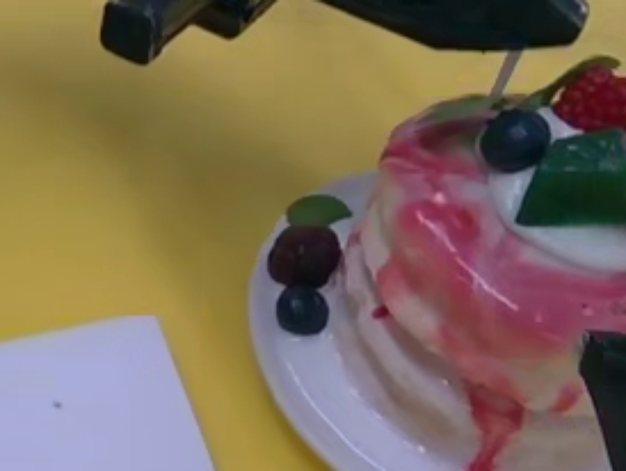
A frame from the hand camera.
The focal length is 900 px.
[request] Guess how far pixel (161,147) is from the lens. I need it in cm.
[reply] 29.6 centimeters from the camera.
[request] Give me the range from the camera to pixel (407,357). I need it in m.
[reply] Around 0.211 meters.
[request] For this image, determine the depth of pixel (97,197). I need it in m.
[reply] Depth: 0.277 meters.
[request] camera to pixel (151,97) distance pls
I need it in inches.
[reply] The camera is 12.2 inches from pixel (151,97).
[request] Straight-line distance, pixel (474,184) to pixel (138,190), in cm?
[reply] roughly 12.4 centimeters
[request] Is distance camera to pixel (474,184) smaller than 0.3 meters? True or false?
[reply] true
